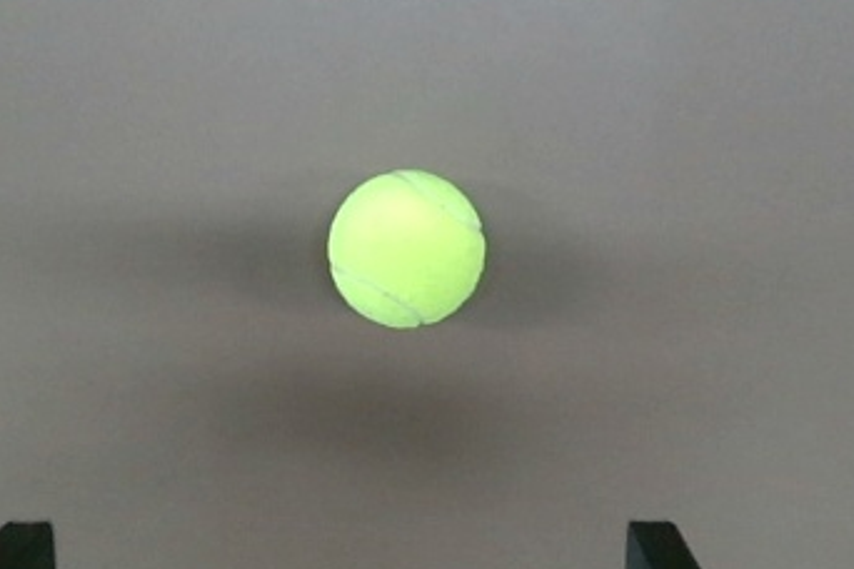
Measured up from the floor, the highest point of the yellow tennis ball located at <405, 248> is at 4.6 cm.
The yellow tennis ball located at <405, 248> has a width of 6.5 cm.
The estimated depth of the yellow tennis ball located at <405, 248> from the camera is 39.7 cm.
